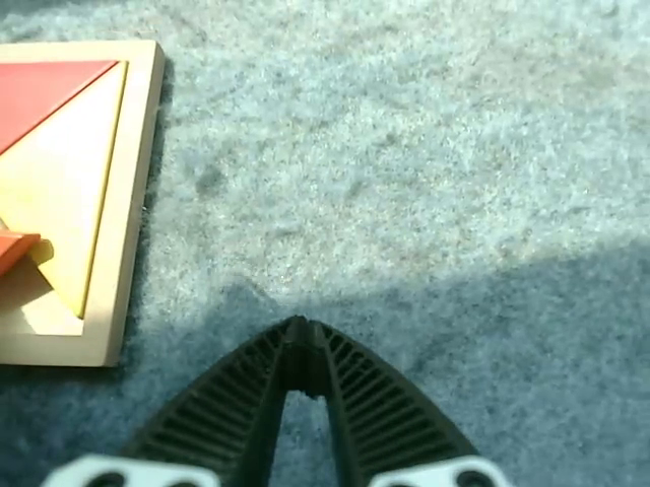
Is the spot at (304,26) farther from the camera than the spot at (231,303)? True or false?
true
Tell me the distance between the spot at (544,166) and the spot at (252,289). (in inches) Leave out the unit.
4.3
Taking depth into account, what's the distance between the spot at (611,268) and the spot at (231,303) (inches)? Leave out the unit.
4.9
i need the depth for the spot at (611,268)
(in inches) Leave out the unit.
5.9
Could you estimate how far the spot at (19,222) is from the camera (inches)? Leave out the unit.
6.1
